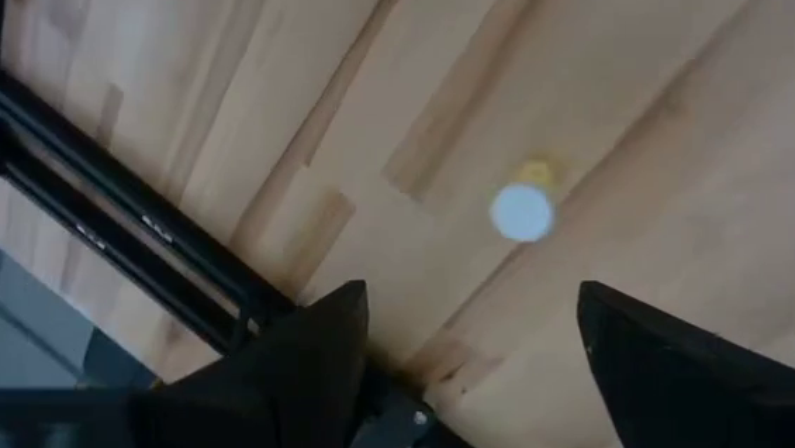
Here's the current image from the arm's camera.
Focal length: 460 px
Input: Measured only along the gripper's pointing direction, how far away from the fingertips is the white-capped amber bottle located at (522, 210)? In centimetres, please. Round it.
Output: Close to 10 centimetres.
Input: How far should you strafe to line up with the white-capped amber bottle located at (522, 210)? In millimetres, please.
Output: Roughly 28 millimetres right.
